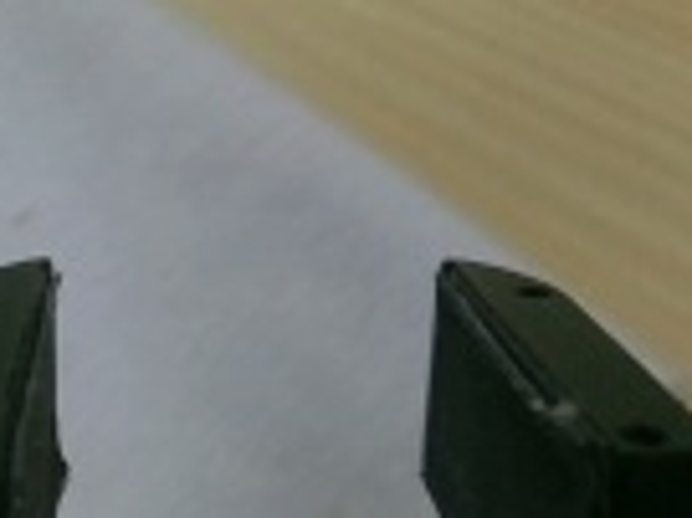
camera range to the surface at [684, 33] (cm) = 22
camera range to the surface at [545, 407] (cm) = 8
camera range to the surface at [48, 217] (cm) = 19
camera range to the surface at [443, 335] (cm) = 10
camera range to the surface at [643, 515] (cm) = 7
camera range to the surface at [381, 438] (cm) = 17
